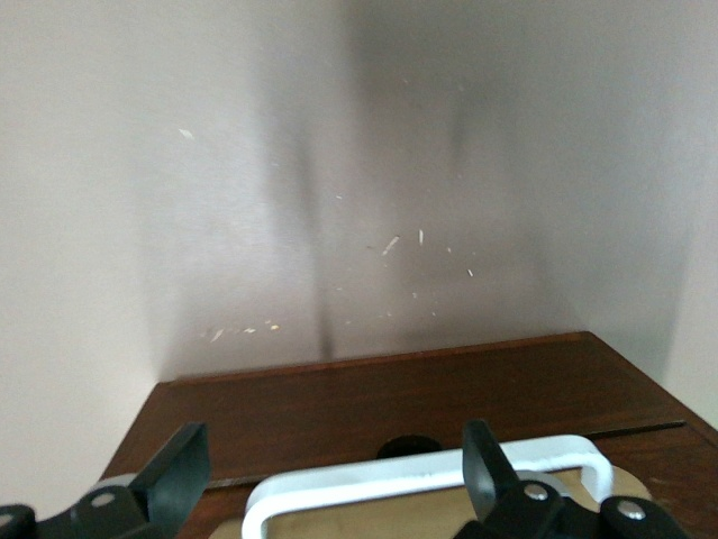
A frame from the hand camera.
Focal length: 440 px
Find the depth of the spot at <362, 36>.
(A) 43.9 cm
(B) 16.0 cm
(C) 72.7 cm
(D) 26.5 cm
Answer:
D
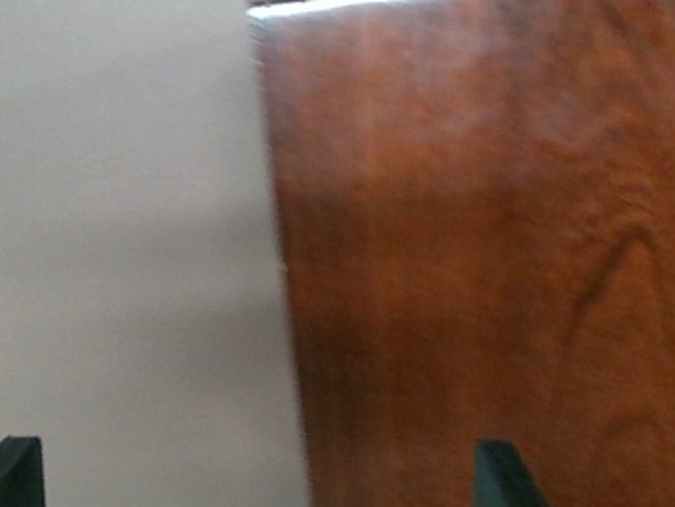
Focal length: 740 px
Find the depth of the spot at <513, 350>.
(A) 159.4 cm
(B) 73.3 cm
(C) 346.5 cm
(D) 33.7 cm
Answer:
D
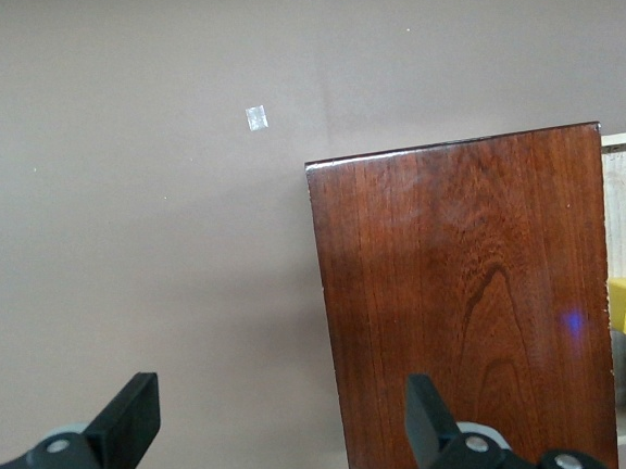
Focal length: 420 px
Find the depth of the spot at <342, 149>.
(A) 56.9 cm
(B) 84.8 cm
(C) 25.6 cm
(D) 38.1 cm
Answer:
A
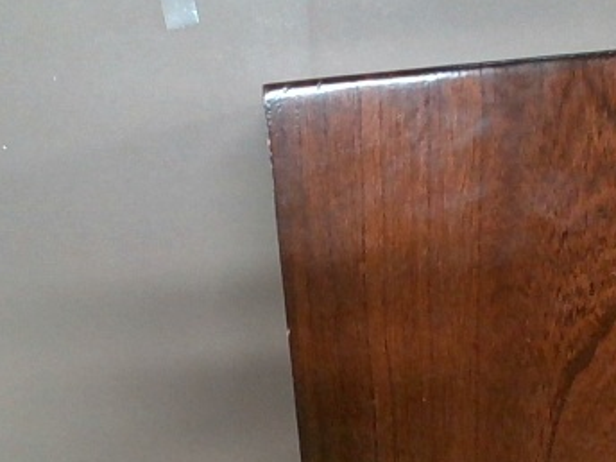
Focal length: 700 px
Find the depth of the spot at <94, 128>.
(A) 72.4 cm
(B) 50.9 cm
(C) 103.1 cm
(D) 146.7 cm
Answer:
B
